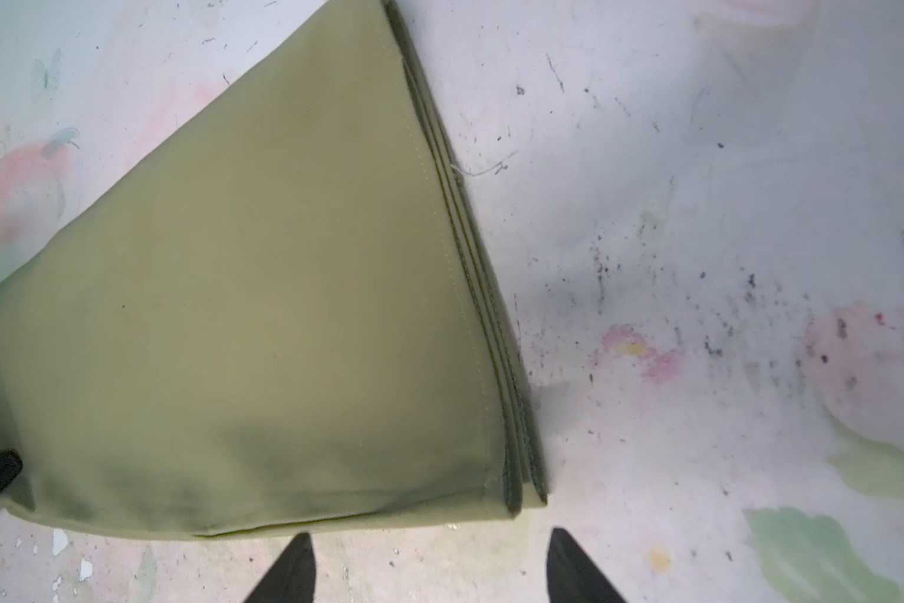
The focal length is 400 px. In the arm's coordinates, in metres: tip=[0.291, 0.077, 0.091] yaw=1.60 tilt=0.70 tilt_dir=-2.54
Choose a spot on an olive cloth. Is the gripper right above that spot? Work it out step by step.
Olive cloth: at (244, 360)
Going straight down, the gripper lands at: (496, 474)
Error right in the picture ≈ -0.129 m
Error up in the picture ≈ 0.045 m
Picture right, in the arm's axes = (cos(yaw), sin(yaw)) = (cos(1.60), sin(1.60)) = (-0.029, 1.000)
Picture up, in the arm's axes = (-sin(yaw), cos(yaw)) = (-1.000, -0.029)
Move = error right × picture right + error up × picture up = -0.129 × (-0.029, 1.000) + 0.045 × (-1.000, -0.029) = (-0.041, -0.130) m
Goal = tip + move = (0.291, 0.077) + (-0.041, -0.130) = (0.250, -0.053) m
Distance to move = √((-0.041)² + (-0.130)²) = 0.136 m
Lined up (within 0.02 m)? 0.136 ≥ 0.02, so no
